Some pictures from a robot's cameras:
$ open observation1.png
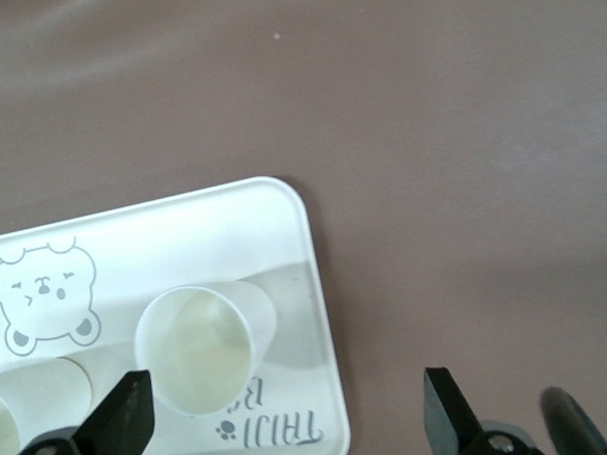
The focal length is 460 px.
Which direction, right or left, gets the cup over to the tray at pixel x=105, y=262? Left.
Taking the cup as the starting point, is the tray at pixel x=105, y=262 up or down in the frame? Up.
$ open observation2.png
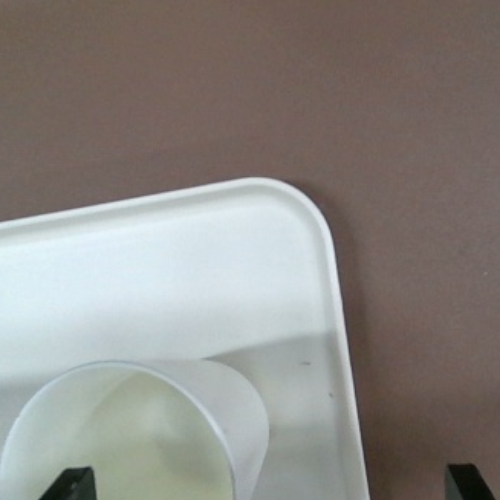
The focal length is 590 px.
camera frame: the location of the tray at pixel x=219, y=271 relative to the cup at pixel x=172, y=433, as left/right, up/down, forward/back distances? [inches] 1 inch to the right / 3 inches up / 0 inches forward.
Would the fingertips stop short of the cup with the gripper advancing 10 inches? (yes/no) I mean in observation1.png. No.
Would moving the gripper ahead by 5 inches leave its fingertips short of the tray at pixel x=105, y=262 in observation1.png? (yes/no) Yes.
